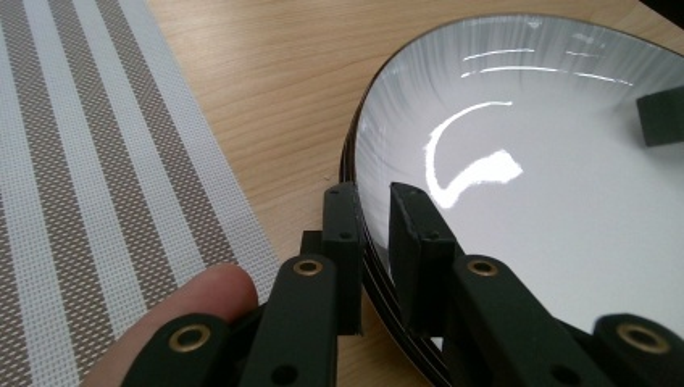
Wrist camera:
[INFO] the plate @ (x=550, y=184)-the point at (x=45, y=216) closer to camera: The point at (x=45, y=216)
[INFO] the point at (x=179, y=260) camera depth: 13.0 centimetres
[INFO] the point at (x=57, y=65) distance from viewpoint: 16.9 centimetres
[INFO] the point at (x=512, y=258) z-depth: 14.5 centimetres
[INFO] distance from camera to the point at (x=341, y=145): 17.9 centimetres
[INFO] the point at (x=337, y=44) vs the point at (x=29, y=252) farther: The point at (x=337, y=44)
